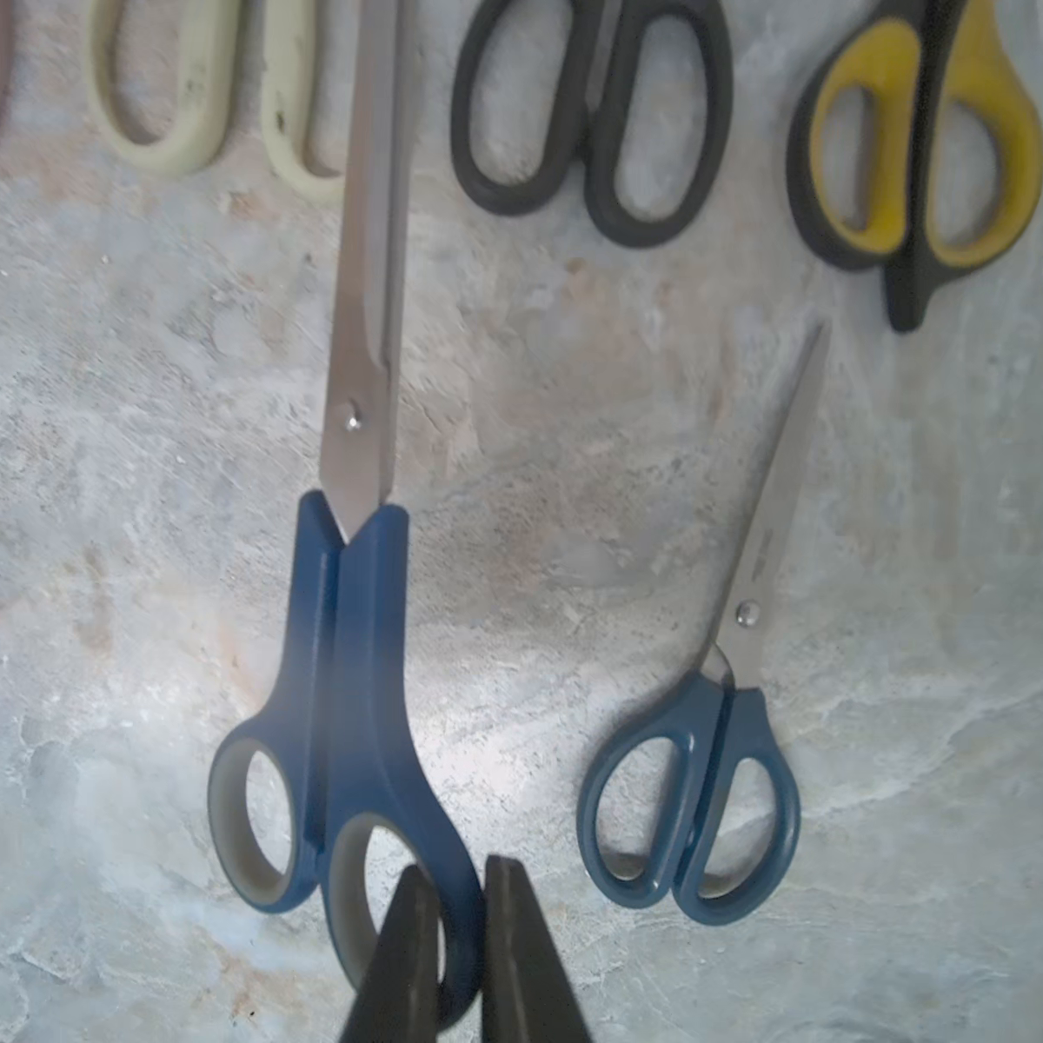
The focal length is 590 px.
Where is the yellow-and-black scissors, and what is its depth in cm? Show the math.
Pixel: (927, 59)
Opposite edges: (831, 56), (1019, 236)
Size in pixels = √((1019 − 831)² + (236 − 56)²) = 260 px
Actual size ≈ 6.8 cm
Distance = focal length × actual size ÷ size in pixels = 590 × 6.8 ÷ 260 = 15.4 cm
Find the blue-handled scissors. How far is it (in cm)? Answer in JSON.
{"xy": [713, 714], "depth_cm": 17.3}
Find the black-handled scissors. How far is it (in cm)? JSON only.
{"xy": [591, 114], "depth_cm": 15.4}
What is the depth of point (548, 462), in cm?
17.1
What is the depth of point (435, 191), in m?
0.162
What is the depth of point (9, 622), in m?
0.174
